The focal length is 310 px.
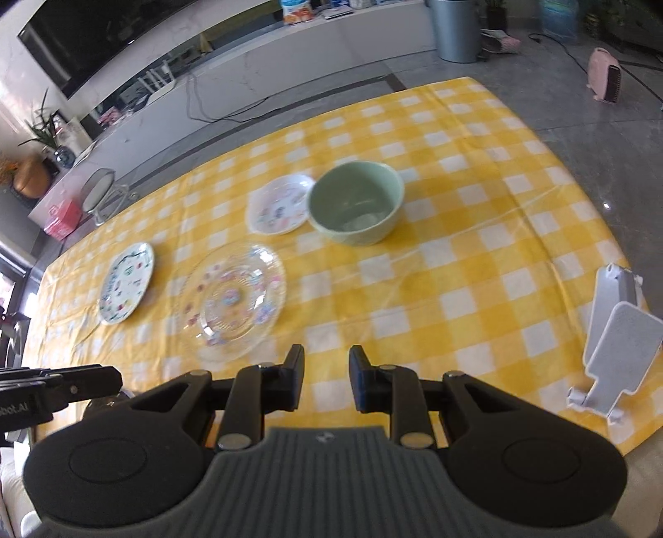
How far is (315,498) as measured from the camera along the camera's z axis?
0.041 meters

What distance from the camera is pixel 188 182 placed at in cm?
51.4

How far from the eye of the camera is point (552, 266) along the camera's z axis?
0.819ft

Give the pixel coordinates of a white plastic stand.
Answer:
(613, 339)

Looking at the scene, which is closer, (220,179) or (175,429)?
(175,429)

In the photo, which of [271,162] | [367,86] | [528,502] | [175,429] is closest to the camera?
[528,502]

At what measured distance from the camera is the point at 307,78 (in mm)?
1400

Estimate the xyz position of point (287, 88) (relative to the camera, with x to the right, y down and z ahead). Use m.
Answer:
(-0.209, -1.023, 1.435)

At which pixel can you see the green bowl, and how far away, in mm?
(356,203), 339 mm

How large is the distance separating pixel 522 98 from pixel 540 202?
1.086m

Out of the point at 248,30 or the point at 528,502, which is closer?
the point at 528,502

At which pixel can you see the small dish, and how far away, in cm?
(279,204), 39.6 cm

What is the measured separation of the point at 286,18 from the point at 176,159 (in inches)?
38.94

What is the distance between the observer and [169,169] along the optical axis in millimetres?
1443

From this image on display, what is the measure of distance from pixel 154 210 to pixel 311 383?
0.450 metres

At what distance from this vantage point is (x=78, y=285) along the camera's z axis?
0.510m

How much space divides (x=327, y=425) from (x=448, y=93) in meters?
0.507

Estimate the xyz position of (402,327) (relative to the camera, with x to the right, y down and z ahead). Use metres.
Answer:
(0.069, 0.044, 0.275)

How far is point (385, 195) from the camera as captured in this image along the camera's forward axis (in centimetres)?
32.3

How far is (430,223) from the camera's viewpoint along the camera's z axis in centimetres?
31.7
